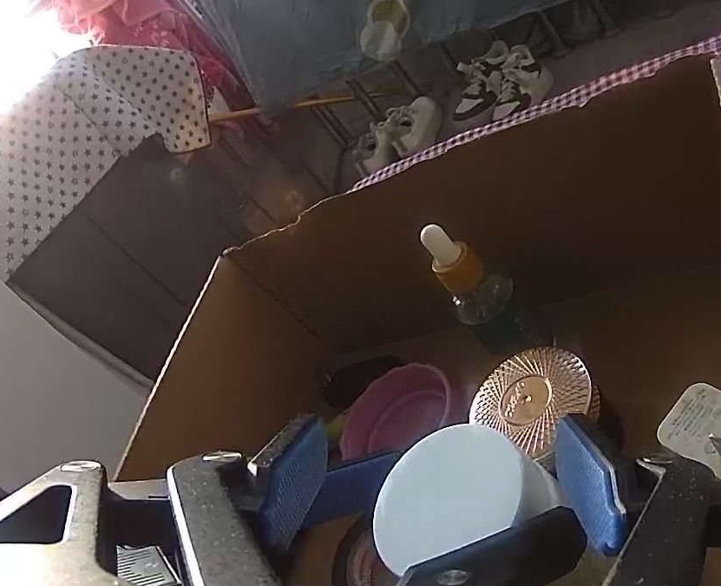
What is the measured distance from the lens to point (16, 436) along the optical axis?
2.962 feet

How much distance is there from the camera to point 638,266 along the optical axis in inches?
11.85

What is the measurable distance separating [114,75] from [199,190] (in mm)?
312

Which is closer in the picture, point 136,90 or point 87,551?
point 87,551

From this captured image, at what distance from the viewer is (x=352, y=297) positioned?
390 millimetres

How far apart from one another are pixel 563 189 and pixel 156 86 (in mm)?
1186

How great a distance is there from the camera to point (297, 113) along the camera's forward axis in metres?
1.865

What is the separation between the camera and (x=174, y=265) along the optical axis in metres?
1.290

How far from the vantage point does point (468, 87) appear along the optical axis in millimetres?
1519

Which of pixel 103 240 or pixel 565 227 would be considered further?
pixel 103 240

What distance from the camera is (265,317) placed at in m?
0.406

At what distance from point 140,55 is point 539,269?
1.204 metres

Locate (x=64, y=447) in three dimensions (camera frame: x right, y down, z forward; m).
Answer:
(-0.487, 0.250, 0.963)

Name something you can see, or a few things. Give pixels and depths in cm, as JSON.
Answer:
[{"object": "white plug adapter", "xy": [711, 432], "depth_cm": 19.0}]

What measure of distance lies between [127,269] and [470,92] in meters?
0.892

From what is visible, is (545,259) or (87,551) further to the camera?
(545,259)

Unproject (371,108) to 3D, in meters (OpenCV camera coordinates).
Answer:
(0.026, -0.525, 1.817)

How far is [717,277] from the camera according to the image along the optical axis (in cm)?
27.8
